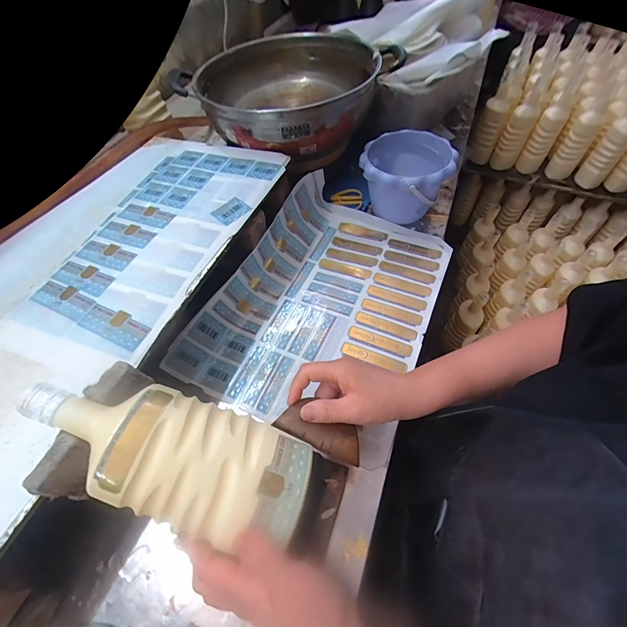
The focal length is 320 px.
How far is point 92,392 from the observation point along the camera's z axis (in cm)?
29.2

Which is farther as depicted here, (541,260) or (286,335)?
(541,260)

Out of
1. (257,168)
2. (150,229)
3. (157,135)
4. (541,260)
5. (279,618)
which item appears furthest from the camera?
(541,260)

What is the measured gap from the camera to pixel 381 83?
621 millimetres

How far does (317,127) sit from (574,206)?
105.2 centimetres

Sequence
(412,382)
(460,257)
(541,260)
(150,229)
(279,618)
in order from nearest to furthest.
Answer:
1. (279,618)
2. (412,382)
3. (150,229)
4. (541,260)
5. (460,257)

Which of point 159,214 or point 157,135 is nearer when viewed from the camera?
point 159,214

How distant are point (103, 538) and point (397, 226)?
0.622 m

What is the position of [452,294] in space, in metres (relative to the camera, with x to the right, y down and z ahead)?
(0.479, -0.067, 1.085)

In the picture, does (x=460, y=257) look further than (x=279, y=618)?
Yes

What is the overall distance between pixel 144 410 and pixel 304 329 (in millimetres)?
260

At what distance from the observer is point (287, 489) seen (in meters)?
0.267

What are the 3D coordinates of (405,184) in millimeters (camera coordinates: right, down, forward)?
(145, -202, 496)

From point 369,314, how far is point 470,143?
3.302ft

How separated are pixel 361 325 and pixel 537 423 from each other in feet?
0.881

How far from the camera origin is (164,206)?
479 mm

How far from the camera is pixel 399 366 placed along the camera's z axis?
44.2cm

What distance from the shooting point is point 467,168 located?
117.5cm

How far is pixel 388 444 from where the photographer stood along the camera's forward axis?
38.7 cm

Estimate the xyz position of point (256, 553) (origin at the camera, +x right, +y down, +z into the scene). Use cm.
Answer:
(-4.5, 18.6, 24.6)

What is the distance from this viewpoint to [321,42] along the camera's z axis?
0.638m

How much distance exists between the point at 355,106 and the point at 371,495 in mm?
561

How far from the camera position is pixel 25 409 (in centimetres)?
26.9
